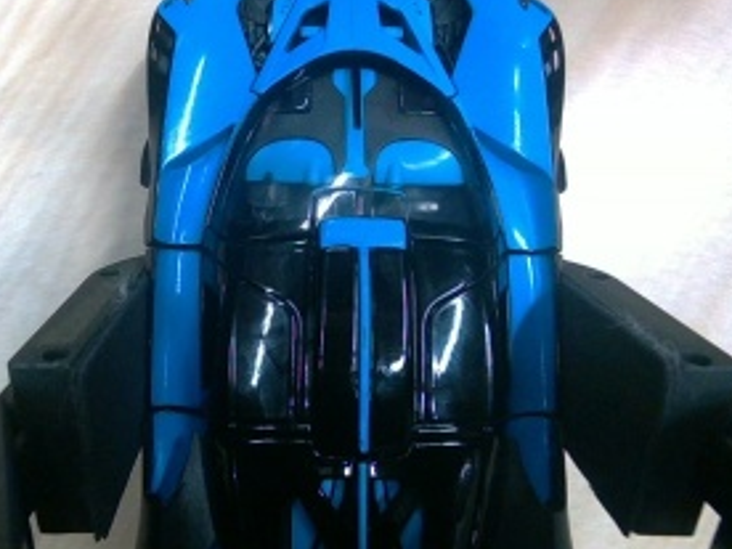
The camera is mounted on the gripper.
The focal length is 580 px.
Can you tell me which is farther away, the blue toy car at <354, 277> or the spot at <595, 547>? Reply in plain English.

I'd go with the spot at <595, 547>.

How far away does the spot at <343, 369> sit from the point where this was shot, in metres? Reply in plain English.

0.077 m or so.

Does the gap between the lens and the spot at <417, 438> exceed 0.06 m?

Yes.

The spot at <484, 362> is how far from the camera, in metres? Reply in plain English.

Roughly 0.083 m from the viewpoint.

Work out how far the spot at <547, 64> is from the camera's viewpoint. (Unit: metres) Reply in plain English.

Around 0.091 m.

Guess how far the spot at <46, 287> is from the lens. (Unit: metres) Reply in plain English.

0.107 m from the camera.

